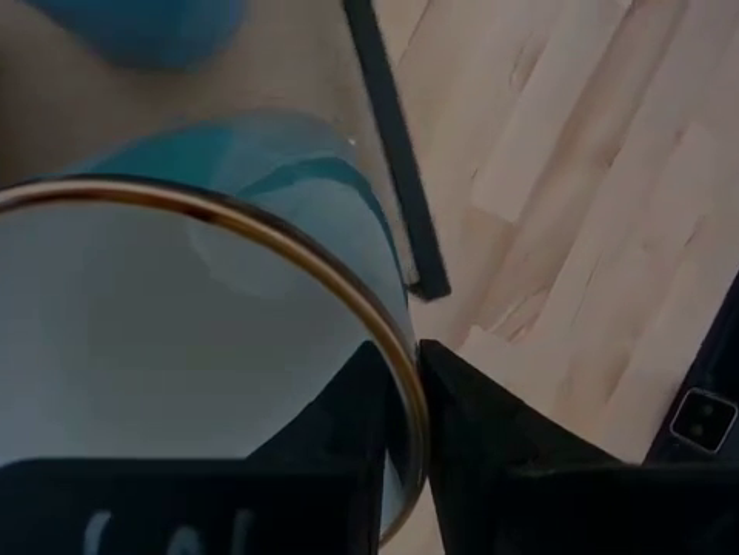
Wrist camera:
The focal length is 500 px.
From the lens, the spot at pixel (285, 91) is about 19.8 centimetres away.
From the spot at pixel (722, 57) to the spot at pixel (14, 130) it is 48.5 centimetres.
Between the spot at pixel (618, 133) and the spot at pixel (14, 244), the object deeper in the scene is the spot at pixel (618, 133).
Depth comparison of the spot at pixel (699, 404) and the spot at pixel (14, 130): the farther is the spot at pixel (699, 404).
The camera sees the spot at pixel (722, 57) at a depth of 40.2 centimetres.
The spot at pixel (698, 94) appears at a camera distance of 40.1 centimetres.
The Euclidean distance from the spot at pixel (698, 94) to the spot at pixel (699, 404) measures 24.9 centimetres.
